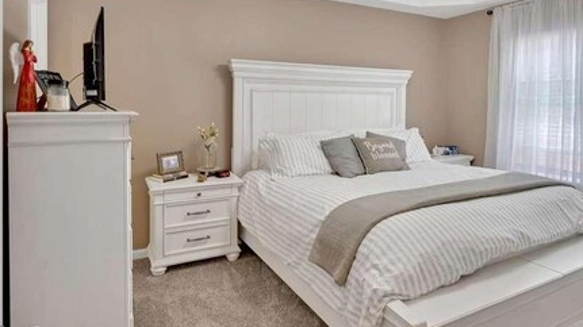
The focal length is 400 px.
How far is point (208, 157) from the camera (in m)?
3.520
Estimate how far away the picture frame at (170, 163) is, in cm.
327.7
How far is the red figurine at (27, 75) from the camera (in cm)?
170.2
